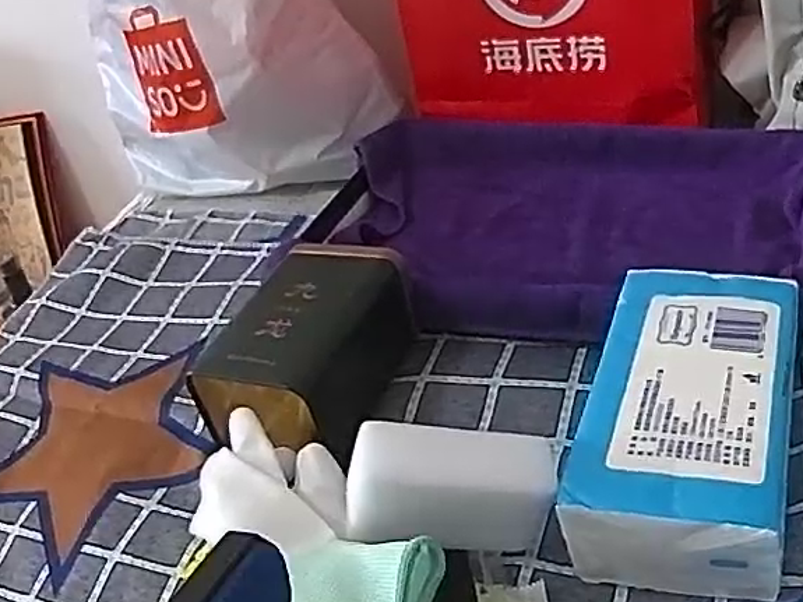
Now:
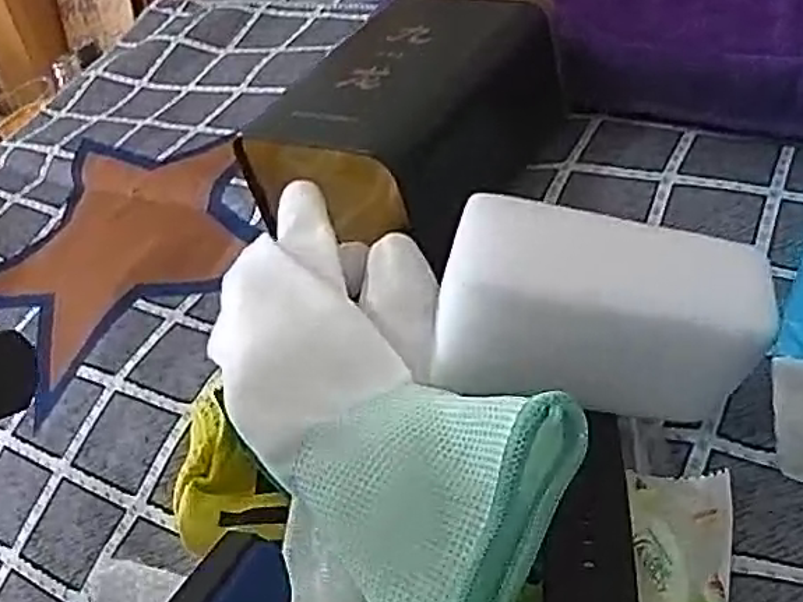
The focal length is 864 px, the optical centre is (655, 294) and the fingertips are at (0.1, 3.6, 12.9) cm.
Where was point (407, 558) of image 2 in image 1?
out of view
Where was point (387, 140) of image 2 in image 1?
[296, 375]
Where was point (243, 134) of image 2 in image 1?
[185, 367]
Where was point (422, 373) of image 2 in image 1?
[341, 532]
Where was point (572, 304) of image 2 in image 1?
[432, 486]
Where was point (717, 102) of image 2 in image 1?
[524, 321]
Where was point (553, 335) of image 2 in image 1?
[421, 505]
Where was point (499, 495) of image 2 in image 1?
[397, 598]
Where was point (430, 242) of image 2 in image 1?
[335, 447]
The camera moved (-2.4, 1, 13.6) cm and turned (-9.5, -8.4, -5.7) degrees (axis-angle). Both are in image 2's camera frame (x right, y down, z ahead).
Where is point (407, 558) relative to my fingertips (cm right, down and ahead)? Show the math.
Match in image 1: out of view, so can't triangulate
Depth ≈ 16.7 cm
Right of the camera ≈ -5.1 cm
Down from the camera ≈ 5.4 cm
Offset = (right, down, depth) − fingertips = (-5.1, 5.4, 16.7) − (0.1, 3.6, 12.9) = (-5.2, 1.8, 3.8) cm
Between the fingers? no
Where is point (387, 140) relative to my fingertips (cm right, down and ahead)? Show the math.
Match in image 1: (296, 375)
Lens distortion: too large to triangulate
Depth ≈ 26.9 cm
Right of the camera ≈ -8.7 cm
Down from the camera ≈ -5.0 cm
Offset = (right, down, depth) − fingertips = (-8.7, -5.0, 26.9) − (0.1, 3.6, 12.9) = (-8.8, -8.6, 14.0) cm
Between the fingers? no
